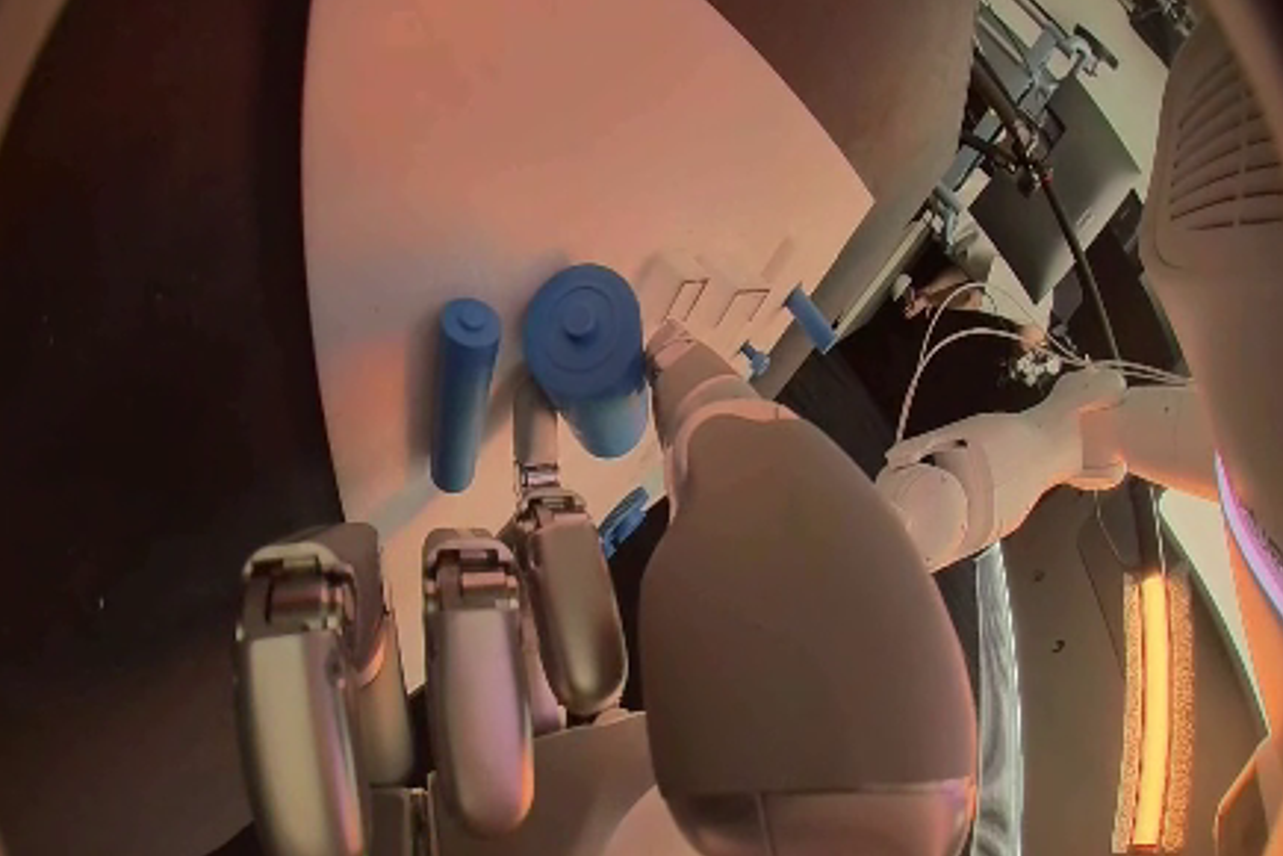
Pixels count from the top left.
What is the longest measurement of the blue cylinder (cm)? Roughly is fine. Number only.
5
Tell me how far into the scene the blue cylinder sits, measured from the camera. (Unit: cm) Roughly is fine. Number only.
9
